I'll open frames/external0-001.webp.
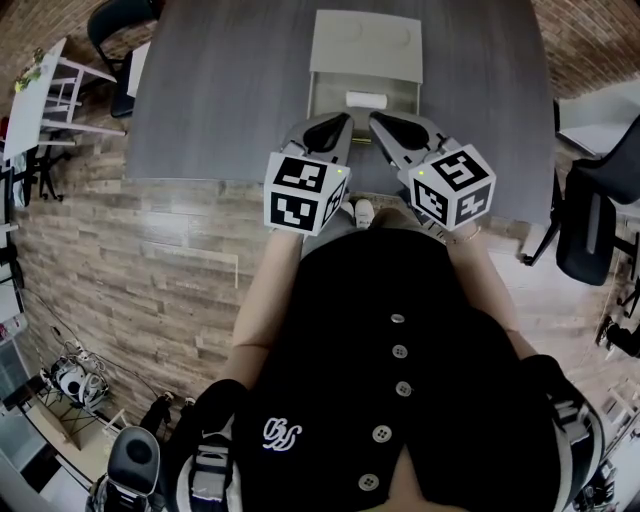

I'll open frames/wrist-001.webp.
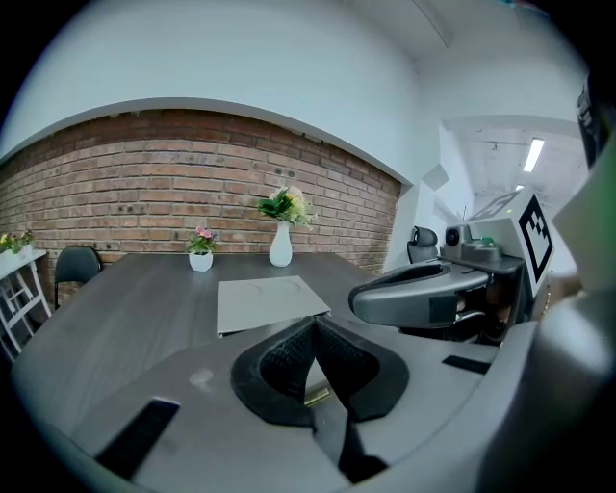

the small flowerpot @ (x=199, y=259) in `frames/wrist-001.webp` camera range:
18 inches
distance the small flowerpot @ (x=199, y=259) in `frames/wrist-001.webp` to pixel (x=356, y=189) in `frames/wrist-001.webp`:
39 inches
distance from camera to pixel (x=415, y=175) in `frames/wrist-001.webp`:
41 inches
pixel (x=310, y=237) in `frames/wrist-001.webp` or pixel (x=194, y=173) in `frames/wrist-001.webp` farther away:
pixel (x=310, y=237) in `frames/wrist-001.webp`
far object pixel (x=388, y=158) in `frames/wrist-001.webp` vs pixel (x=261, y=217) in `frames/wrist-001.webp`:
pixel (x=388, y=158) in `frames/wrist-001.webp`
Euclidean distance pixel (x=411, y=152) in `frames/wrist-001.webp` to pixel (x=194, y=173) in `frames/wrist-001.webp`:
59 inches
